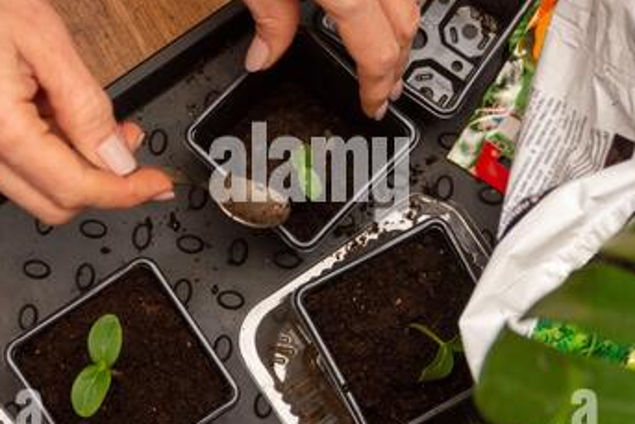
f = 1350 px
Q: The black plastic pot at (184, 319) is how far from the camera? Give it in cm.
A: 61.4 centimeters
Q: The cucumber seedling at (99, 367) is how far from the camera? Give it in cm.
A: 59.6 centimeters
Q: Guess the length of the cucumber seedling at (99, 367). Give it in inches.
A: 1.8 inches
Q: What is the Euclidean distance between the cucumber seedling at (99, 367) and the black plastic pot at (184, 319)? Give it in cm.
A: 4.5 centimeters
